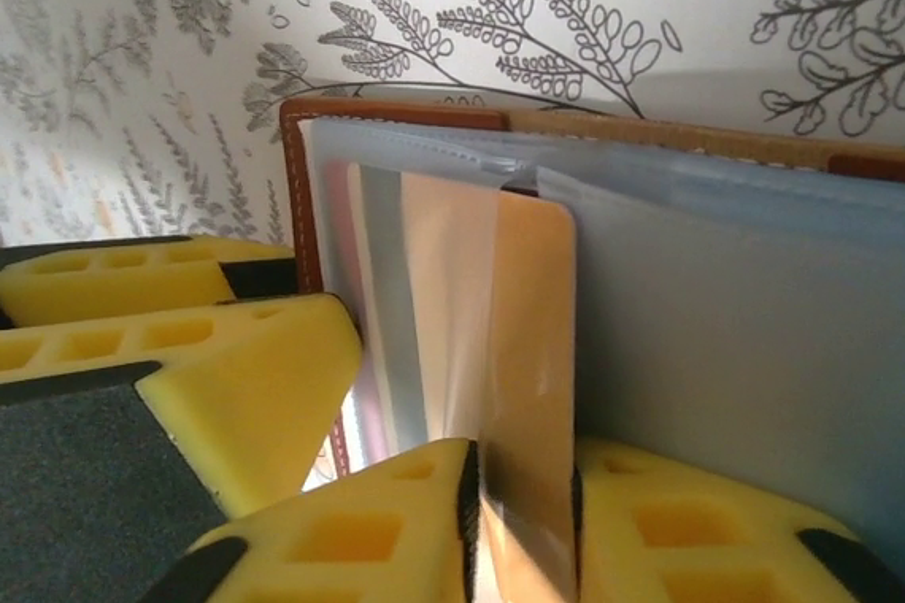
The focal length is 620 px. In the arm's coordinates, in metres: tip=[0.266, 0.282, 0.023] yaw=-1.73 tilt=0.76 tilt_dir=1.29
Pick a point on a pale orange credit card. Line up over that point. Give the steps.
Pale orange credit card: pixel (532, 324)
Going straight down, the gripper lands at: (520, 464)
Gap right in the image: about 0.007 m
Gap up in the image: about 0.028 m
Image right, in the arm's axes = (cos(yaw), sin(yaw)) = (cos(-1.73), sin(-1.73)) = (-0.159, -0.987)
Image up, in the arm's axes = (-sin(yaw), cos(yaw)) = (0.987, -0.159)
Move = gap right * image right + gap up * image up = 0.007 * (-0.159, -0.987) + 0.028 * (0.987, -0.159) = (0.027, -0.011) m
Goal = tip + move = (0.266, 0.282) + (0.027, -0.011) = (0.293, 0.271) m
Length of the move = sqrt(0.027^2 + (-0.011)^2) = 0.029 m
Lined up already (within 0.02 m)? 0.029 >= 0.02, so no
